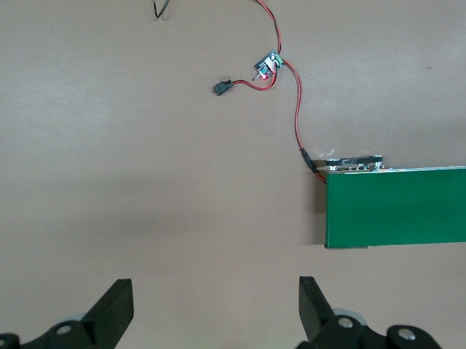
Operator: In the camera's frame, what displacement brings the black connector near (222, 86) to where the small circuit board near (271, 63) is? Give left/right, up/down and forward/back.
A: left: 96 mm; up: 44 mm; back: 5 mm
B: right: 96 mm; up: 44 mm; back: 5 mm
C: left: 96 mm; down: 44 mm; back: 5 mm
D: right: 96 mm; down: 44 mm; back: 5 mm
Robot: B
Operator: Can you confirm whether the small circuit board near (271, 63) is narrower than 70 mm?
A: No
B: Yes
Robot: B
